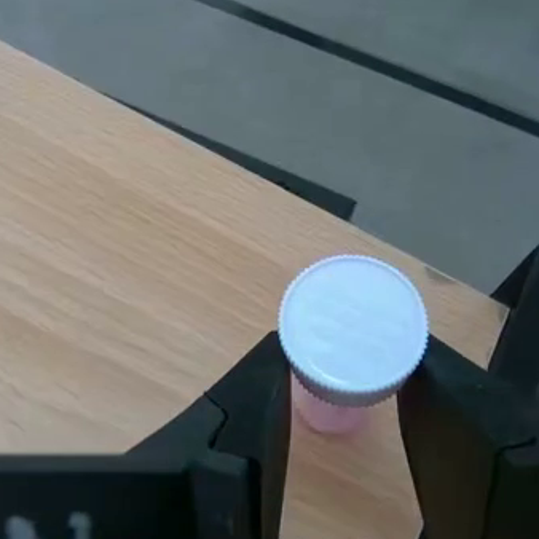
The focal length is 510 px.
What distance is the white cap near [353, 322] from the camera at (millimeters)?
Its depth is about 87 mm.

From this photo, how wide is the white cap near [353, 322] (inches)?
Looks like 1.0 in.

